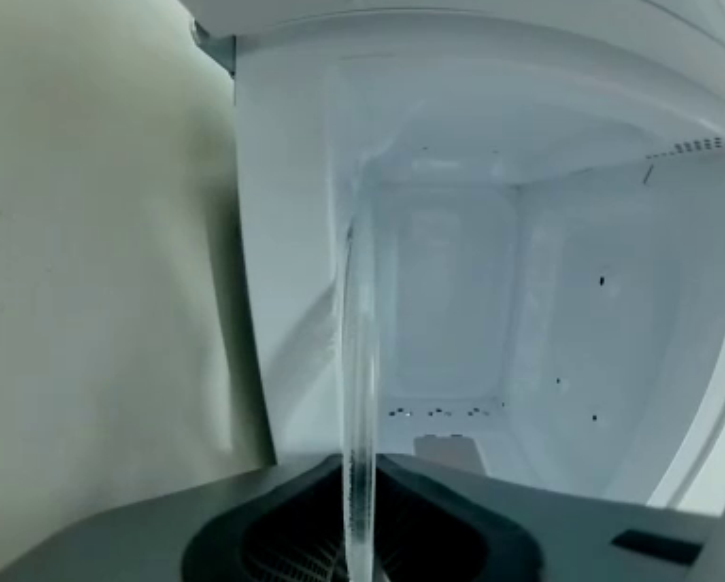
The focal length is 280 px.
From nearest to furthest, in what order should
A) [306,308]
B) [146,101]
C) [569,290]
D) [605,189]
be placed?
[146,101] < [306,308] < [605,189] < [569,290]

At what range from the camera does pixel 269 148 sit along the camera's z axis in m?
0.08

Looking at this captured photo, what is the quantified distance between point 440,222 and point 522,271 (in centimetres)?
11.5

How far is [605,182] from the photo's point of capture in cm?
17.1

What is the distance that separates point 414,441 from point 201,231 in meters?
0.32

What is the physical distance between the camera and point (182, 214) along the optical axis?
0.09 meters

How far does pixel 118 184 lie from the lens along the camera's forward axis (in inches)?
2.32

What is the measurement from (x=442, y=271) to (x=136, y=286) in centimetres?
32.3

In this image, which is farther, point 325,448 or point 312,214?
point 325,448

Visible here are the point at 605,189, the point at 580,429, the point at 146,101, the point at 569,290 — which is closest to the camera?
the point at 146,101

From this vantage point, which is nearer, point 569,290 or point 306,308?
point 306,308

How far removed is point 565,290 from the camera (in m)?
0.25

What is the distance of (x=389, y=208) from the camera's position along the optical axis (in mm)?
332

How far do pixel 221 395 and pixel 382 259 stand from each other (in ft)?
0.89

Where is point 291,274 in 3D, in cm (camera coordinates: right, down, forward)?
(-2.2, -0.5, 8.6)

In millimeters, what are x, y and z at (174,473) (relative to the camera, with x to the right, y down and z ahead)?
(-64, 61, 74)

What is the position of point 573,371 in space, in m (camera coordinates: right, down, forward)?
(0.203, 0.073, 0.232)

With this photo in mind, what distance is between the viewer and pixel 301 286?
0.313 ft

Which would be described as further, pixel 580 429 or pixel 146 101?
pixel 580 429

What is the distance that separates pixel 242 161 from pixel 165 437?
0.295ft

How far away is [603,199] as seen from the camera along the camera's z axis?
17.8 cm

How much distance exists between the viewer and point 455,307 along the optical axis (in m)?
0.35

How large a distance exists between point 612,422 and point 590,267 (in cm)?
13.2
